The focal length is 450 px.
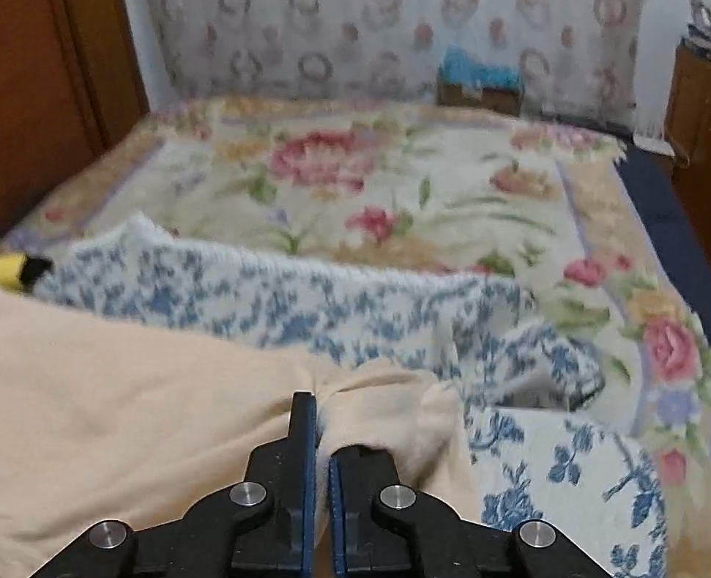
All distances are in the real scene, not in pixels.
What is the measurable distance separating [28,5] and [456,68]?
150.0 centimetres

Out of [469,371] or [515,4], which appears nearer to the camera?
[469,371]

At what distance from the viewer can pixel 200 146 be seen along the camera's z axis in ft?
3.577

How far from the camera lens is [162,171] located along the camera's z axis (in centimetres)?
98.5

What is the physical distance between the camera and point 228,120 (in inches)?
46.85

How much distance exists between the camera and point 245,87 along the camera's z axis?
74.87 inches

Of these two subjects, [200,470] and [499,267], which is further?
[499,267]

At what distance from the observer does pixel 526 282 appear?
26.00 inches

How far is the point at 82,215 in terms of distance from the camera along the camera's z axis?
80.9 cm

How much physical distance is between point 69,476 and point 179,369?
83 mm

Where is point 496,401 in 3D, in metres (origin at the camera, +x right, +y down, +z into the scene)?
(0.150, 0.117, 0.451)

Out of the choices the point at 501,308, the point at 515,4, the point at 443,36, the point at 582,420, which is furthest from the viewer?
the point at 443,36

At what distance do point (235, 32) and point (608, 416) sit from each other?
198.4cm

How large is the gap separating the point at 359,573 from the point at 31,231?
93.9cm

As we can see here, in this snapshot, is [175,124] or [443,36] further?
[443,36]

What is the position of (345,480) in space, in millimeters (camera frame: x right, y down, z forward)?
(-1, 41, 90)

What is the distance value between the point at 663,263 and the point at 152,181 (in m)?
1.087

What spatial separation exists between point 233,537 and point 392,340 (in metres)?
0.450

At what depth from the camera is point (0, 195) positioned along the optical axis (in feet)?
2.688

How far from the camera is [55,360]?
228 millimetres

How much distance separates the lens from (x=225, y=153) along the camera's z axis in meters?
1.060

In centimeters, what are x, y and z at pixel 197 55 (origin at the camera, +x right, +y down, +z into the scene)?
(-72.0, -110.1, 182.2)

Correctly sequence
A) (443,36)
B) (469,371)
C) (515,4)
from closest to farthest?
1. (469,371)
2. (515,4)
3. (443,36)
